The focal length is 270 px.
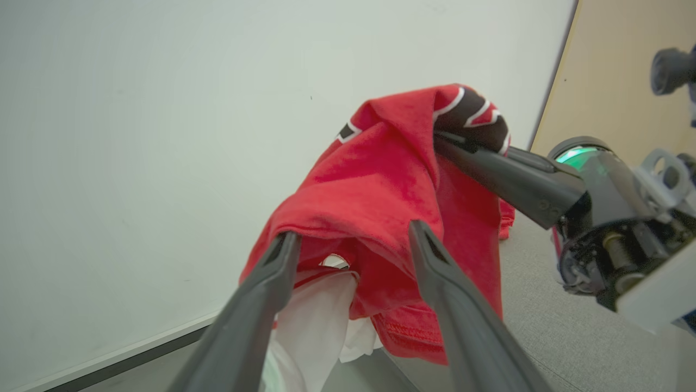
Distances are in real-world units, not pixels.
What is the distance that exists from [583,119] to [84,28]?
1.66 metres

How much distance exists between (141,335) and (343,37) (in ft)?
2.80

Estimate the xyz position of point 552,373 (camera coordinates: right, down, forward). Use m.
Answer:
(0.278, 0.226, 0.345)

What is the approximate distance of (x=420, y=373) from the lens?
1.669 ft

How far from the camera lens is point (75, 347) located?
52.7 centimetres

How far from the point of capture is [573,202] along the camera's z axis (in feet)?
0.42

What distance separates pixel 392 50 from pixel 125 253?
2.632ft

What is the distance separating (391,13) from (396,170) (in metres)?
0.73

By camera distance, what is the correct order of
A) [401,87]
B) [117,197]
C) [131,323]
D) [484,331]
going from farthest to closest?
[401,87] > [131,323] > [117,197] > [484,331]

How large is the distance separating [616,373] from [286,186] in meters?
0.69

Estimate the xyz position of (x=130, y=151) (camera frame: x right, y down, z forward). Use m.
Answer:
(-0.395, -0.101, 0.468)

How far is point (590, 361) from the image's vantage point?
34.3 centimetres

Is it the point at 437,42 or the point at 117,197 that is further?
the point at 437,42

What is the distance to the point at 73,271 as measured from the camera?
0.48 m

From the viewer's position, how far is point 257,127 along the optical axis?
58.9 centimetres

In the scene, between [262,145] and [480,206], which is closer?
[480,206]

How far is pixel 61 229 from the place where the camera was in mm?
446

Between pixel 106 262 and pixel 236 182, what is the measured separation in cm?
29.7

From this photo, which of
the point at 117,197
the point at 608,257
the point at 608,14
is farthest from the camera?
the point at 608,14

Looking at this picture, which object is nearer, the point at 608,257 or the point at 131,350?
the point at 608,257

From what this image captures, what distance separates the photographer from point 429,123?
0.13 m

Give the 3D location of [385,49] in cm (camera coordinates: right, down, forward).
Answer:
(10.0, -42.5, 70.6)

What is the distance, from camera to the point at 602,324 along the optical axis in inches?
14.96
